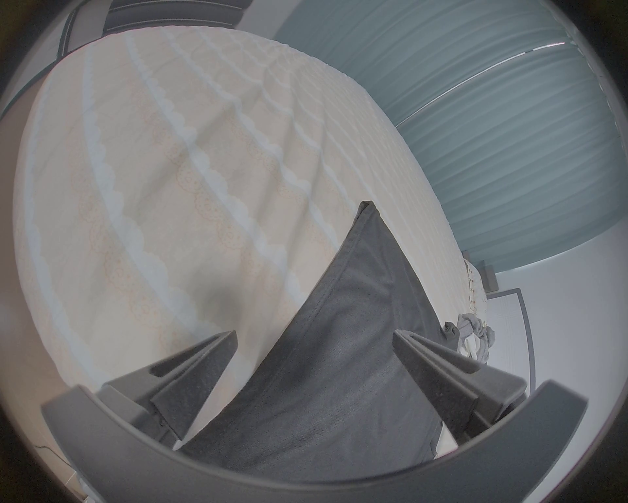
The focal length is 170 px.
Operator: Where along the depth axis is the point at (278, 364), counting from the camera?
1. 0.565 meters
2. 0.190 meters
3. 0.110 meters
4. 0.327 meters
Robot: 3. 0.110 meters
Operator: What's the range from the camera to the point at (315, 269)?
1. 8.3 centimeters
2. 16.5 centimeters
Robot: 2. 16.5 centimeters
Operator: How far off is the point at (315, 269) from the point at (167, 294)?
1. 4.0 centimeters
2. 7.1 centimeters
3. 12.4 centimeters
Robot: 3. 12.4 centimeters
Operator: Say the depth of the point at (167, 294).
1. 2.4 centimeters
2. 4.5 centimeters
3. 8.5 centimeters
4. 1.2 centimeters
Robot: 3. 8.5 centimeters
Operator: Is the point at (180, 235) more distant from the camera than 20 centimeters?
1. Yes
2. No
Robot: 2. No
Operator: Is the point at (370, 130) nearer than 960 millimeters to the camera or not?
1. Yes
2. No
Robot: 1. Yes
